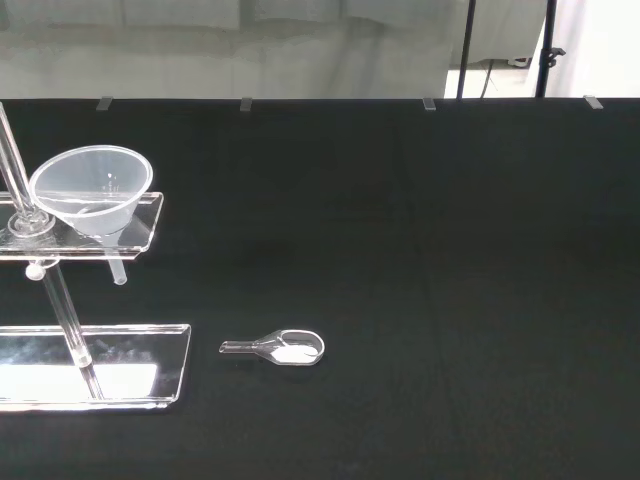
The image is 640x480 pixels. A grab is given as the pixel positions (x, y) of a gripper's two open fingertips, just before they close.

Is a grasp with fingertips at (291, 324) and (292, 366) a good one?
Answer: Yes

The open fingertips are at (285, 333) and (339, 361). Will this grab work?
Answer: No

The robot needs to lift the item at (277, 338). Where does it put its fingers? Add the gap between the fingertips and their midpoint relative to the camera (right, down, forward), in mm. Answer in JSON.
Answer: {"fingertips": [[289, 362], [296, 327]], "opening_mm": 46, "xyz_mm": [-31, 107, 630]}

